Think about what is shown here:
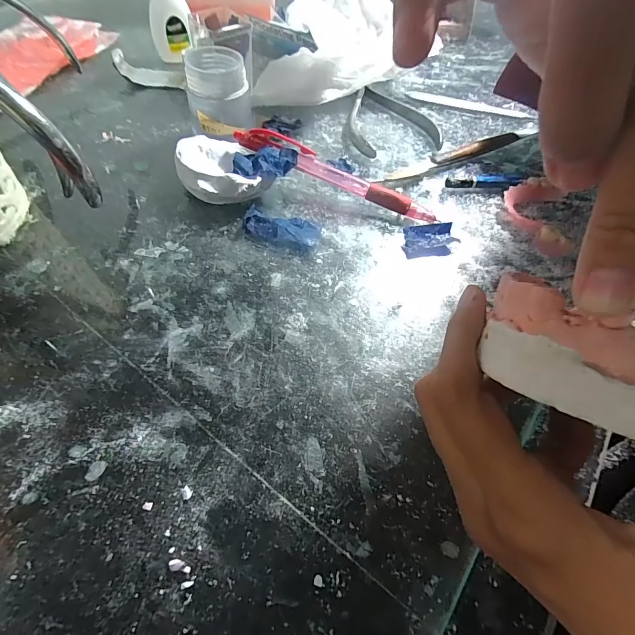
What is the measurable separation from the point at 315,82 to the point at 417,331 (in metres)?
0.221

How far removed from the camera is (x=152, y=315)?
0.607 ft

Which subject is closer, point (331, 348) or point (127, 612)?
point (127, 612)

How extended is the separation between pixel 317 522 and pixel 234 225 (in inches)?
6.47

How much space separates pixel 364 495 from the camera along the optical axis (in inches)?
5.78

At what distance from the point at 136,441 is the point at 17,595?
0.056 meters

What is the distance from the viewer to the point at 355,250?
0.716 feet

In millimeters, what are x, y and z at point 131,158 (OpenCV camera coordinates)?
(-127, -108, 250)

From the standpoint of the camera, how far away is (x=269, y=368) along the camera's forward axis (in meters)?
0.173

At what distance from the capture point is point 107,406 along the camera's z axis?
15.8 cm

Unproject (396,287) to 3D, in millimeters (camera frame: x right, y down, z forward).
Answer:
(44, -17, 204)

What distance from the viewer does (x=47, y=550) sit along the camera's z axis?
12.9cm

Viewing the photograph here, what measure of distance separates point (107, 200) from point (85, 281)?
0.210 ft

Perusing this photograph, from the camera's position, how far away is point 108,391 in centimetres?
16.2

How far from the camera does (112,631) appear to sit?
4.68 inches

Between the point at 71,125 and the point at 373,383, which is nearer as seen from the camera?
the point at 373,383

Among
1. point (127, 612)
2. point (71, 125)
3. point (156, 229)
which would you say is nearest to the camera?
point (127, 612)

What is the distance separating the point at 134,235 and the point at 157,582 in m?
0.171

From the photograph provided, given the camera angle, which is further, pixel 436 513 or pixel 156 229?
pixel 156 229

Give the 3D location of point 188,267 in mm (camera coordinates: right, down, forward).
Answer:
(-71, -28, 202)

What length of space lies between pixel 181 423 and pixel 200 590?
0.060 m

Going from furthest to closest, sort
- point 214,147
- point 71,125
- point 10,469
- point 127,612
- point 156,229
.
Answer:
1. point 71,125
2. point 214,147
3. point 156,229
4. point 10,469
5. point 127,612

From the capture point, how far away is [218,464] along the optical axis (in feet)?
0.489
